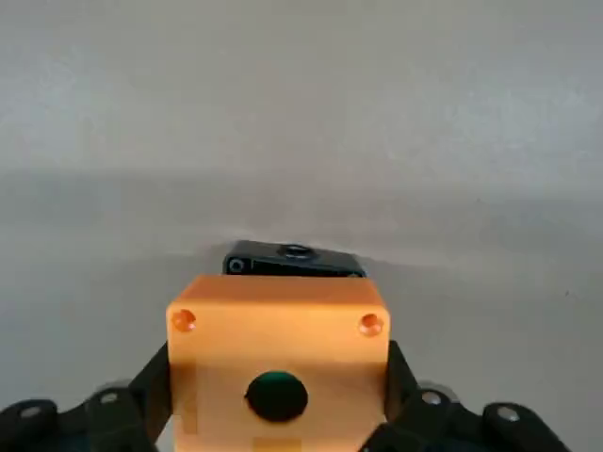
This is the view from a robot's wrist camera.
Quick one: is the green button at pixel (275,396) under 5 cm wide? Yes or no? yes
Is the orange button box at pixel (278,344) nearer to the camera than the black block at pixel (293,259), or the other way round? the orange button box
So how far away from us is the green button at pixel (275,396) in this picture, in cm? roughly 13.1 cm
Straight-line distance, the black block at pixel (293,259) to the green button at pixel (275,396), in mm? roughly 70 mm
